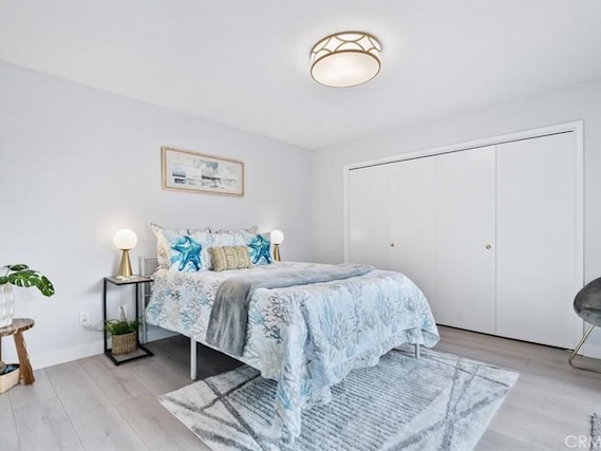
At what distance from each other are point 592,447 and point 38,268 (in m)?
3.73

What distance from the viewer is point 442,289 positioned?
3.81 meters

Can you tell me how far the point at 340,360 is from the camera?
1.93 metres

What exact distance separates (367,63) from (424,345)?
94.3 inches

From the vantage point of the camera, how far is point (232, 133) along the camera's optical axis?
13.0 feet

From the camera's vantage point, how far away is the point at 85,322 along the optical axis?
274 cm

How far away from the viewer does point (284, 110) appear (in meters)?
3.45

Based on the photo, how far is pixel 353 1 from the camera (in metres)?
1.86

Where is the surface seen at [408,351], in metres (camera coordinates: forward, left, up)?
(2.97, -0.97, -1.14)

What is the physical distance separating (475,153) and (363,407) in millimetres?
2877

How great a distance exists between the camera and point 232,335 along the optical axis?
6.67ft

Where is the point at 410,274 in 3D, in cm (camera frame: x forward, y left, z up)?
(406, -135, -60)

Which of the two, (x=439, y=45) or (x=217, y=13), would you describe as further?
(x=439, y=45)

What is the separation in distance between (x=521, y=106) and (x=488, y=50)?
1.21 meters

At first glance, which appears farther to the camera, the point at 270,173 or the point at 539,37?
the point at 270,173

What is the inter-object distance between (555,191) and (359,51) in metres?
2.34

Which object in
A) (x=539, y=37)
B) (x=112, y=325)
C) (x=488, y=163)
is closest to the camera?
(x=539, y=37)

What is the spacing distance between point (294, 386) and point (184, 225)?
2360 millimetres

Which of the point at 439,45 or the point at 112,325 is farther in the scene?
the point at 112,325

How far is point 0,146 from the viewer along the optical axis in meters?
2.34

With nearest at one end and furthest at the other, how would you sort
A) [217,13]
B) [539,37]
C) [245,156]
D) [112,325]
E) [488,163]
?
[217,13] → [539,37] → [112,325] → [488,163] → [245,156]

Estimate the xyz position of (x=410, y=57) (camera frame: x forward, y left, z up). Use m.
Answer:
(2.45, -0.81, 1.25)

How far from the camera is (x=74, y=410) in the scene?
6.22 ft
